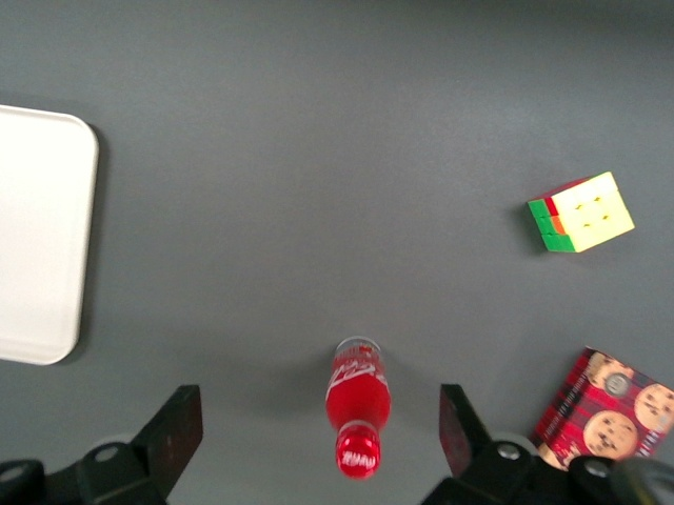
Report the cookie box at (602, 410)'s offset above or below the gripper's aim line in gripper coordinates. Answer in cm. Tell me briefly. Move the gripper 12.7 centimeters down.
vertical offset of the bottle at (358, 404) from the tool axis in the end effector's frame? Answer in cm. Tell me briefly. Shift 7.3 centimeters down.
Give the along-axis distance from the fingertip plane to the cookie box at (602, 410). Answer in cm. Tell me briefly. 21.7 centimeters ahead.
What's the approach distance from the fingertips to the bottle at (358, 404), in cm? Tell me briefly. Roughly 12.8 centimeters.
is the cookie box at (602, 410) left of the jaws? No
